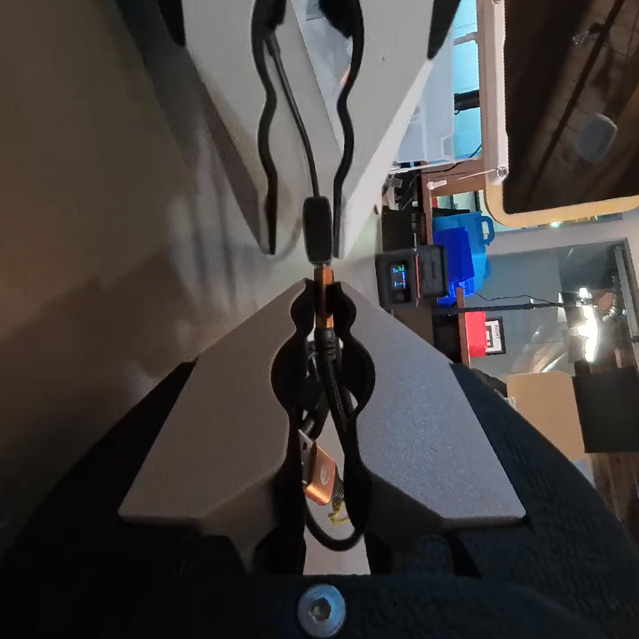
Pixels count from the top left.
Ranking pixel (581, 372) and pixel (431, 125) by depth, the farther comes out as pixel (581, 372).
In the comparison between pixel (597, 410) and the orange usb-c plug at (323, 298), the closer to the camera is the orange usb-c plug at (323, 298).
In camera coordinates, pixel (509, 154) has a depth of 54 cm.
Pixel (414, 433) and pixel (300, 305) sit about 5 cm from each other.
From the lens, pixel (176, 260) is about 14 cm away.
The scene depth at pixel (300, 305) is 12 cm.
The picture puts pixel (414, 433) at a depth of 8 cm.
